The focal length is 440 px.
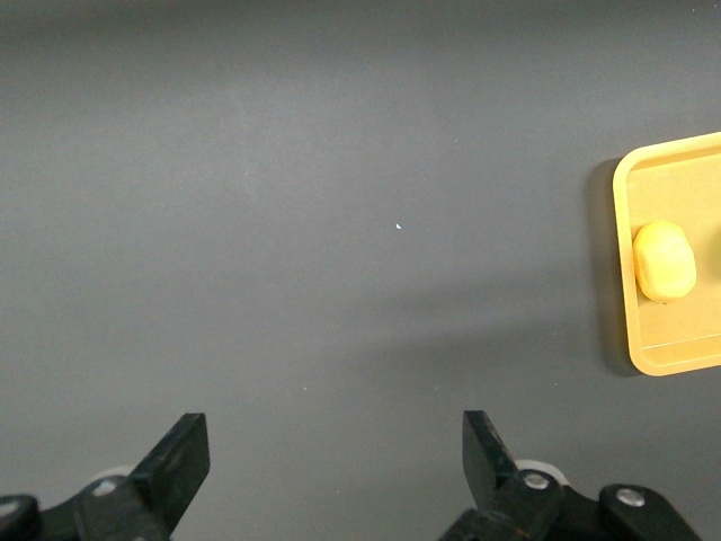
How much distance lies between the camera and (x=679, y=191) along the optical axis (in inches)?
19.47

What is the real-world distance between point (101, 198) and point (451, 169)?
0.400 m

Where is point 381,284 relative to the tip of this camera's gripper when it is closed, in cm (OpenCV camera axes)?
(3.1, -5.1, 35.0)

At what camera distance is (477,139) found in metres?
0.489

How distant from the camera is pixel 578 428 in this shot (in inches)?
21.43

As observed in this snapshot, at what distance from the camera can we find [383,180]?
495 mm

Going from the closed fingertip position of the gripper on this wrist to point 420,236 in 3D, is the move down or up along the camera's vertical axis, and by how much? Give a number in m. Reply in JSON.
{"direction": "up", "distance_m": 0.108}

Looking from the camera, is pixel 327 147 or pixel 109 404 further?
pixel 109 404

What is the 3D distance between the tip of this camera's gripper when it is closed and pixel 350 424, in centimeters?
39.6

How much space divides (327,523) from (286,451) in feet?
0.371

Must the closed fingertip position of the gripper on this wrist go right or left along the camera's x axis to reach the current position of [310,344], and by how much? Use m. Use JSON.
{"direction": "left", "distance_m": 0.054}

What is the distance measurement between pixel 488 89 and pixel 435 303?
0.813 feet

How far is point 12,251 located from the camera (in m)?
0.504

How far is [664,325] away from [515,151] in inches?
10.80

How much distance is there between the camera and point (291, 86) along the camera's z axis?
47.9cm

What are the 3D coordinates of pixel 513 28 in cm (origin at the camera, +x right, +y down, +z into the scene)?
(16.2, -26.9, 47.2)

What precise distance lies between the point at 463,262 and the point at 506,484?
0.417m

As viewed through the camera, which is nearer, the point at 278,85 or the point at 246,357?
the point at 278,85

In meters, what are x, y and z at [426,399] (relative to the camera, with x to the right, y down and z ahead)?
(0.077, 0.153, 0.537)

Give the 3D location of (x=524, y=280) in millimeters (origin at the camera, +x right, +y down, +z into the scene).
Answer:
(189, 6, 514)

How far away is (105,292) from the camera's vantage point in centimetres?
51.3

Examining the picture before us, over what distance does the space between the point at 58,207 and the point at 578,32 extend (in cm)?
61.6

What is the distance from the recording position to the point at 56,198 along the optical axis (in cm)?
49.5

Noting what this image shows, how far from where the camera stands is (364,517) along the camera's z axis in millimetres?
561
